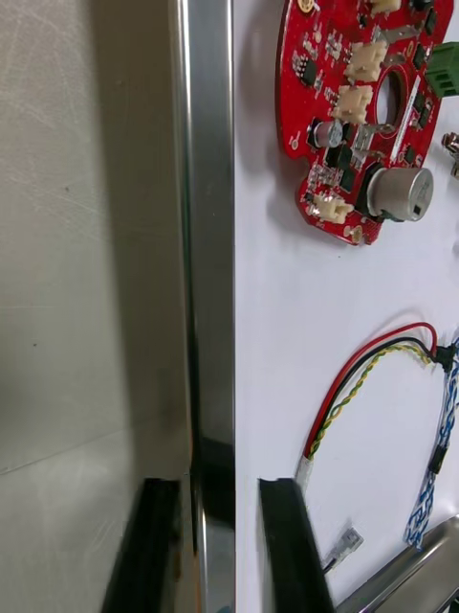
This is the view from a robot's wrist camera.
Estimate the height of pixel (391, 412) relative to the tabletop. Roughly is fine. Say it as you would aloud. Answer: zero inches
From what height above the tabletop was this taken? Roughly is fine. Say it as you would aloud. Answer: four inches
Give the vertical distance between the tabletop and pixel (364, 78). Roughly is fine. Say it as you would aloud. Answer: one inch
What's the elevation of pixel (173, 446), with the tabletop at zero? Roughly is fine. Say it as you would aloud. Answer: zero inches
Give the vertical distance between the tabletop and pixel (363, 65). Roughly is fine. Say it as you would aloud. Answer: one inch
